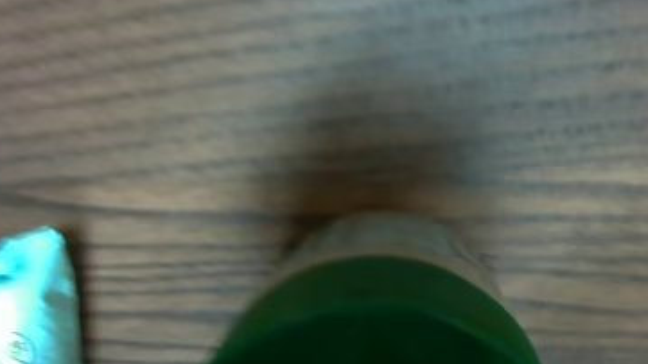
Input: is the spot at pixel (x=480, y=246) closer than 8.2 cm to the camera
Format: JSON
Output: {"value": false}
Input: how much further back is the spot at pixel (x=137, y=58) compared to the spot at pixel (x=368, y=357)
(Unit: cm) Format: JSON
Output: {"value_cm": 9.2}
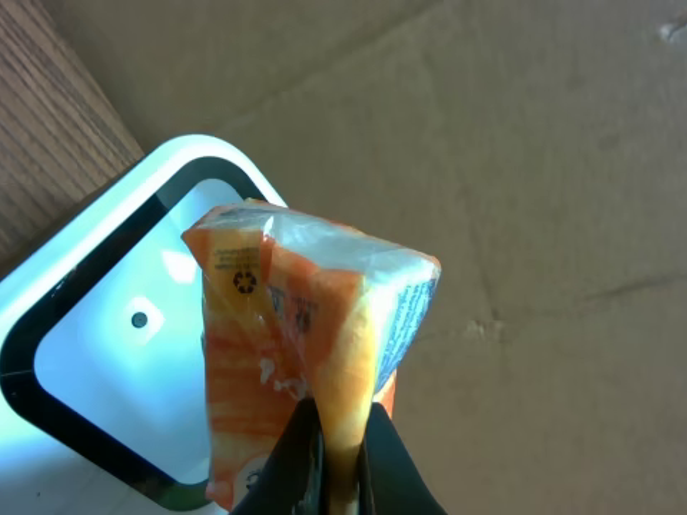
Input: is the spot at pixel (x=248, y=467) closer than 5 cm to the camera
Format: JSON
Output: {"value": false}
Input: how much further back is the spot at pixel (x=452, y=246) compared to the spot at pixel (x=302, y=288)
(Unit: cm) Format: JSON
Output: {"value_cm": 13.3}
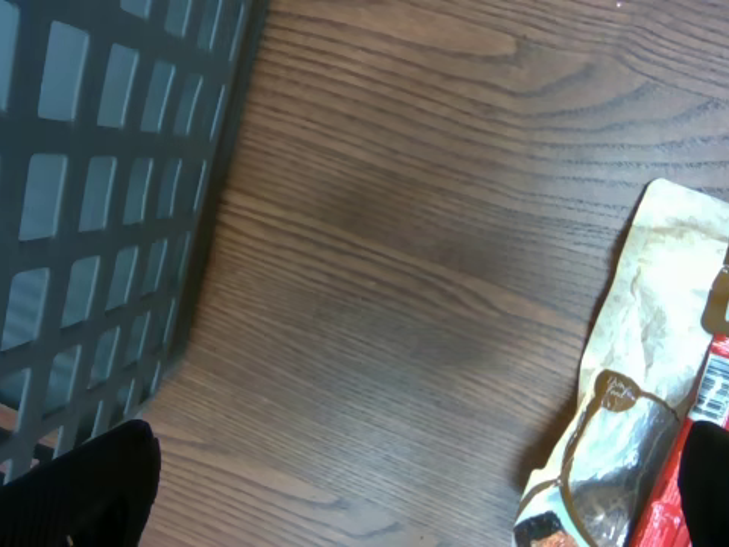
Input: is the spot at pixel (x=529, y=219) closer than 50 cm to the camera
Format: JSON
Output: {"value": true}
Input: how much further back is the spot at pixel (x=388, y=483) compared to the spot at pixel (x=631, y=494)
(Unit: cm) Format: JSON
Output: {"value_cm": 6.3}
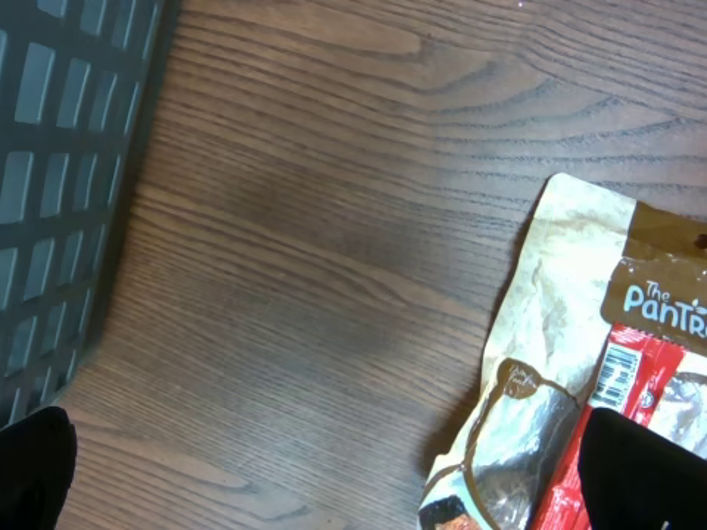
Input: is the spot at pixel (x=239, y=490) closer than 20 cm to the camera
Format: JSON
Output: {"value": false}
